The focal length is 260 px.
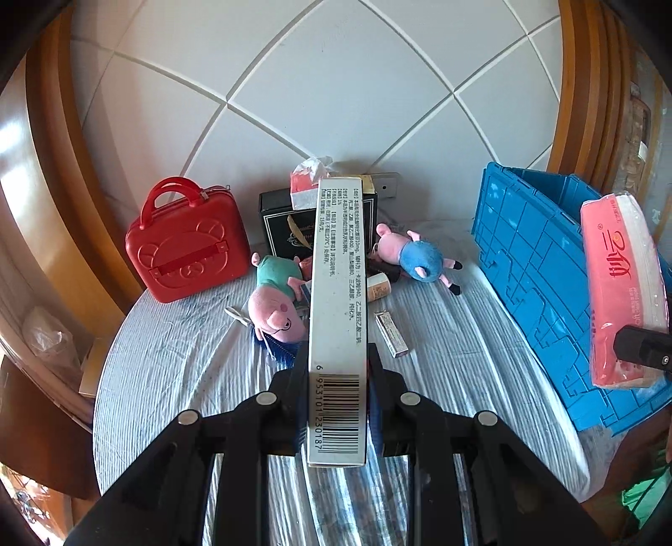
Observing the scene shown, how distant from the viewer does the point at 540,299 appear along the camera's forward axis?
363mm

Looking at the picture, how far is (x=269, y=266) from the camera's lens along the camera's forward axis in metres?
0.518

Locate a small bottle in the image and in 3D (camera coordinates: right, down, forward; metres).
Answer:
(378, 288), at (0.094, 0.008, 0.555)

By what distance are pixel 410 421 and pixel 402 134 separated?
0.715 meters

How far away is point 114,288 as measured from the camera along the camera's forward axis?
62.9cm

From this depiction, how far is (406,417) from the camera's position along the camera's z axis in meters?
0.072

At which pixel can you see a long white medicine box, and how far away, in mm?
(339, 311), 102 mm

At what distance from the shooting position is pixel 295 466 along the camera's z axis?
0.344 metres

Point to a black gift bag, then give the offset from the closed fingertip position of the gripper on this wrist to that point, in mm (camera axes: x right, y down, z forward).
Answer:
[286,227], offset (-115, -169, 458)

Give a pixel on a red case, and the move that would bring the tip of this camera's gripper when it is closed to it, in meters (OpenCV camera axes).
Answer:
(187, 252), offset (-0.343, -0.109, 0.397)

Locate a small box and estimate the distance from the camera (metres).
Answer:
[392,335], 0.501 metres

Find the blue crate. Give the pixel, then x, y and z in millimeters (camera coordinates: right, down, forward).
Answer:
(542, 269), at (373, -27, 354)

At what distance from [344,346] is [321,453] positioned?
45 mm

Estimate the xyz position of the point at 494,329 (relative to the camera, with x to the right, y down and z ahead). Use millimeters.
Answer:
(364, 103, 503)

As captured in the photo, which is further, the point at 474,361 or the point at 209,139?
the point at 209,139

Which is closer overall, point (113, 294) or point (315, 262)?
point (315, 262)

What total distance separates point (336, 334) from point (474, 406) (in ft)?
1.449

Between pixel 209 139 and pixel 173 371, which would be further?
pixel 209 139

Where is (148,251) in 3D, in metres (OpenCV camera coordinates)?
(-0.429, -0.076, 0.475)

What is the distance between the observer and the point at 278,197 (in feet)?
1.941

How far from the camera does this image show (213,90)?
1.443ft

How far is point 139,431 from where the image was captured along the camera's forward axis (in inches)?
14.13

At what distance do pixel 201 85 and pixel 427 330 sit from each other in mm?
785
